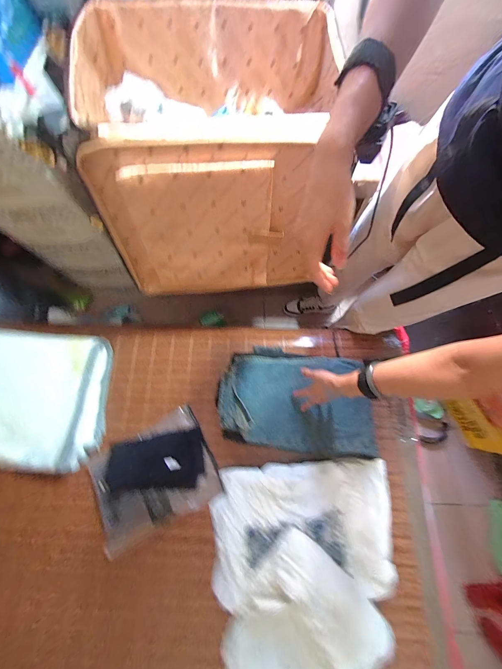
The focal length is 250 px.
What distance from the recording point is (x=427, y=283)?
48.7 centimetres

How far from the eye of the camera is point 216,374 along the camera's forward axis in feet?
2.552

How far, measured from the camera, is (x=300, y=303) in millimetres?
1209

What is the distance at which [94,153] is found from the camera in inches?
16.75

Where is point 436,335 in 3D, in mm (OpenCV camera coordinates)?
(694, 3, 918)

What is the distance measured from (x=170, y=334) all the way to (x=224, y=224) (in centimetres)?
43.1

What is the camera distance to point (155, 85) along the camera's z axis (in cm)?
62.1

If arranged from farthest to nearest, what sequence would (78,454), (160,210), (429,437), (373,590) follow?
(429,437) → (78,454) → (373,590) → (160,210)

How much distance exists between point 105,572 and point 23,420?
457 mm

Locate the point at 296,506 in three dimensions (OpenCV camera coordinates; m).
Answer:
(0.114, 0.433, 0.629)

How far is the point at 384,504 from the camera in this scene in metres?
0.658

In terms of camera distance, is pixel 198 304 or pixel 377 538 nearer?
pixel 377 538

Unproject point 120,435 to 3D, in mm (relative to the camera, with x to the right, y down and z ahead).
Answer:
(-380, 294, 723)

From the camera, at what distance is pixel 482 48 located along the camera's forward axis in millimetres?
656

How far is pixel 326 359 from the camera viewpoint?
762 millimetres

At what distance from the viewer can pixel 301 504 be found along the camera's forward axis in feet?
2.071

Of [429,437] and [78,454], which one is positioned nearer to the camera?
[78,454]

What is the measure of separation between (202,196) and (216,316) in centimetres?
70.4

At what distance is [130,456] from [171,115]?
89.4 cm

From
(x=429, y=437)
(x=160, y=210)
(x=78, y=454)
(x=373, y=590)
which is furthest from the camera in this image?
(x=429, y=437)

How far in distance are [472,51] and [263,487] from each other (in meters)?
1.320

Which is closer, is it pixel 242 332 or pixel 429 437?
pixel 242 332

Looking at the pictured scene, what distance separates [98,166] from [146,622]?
101.7 cm
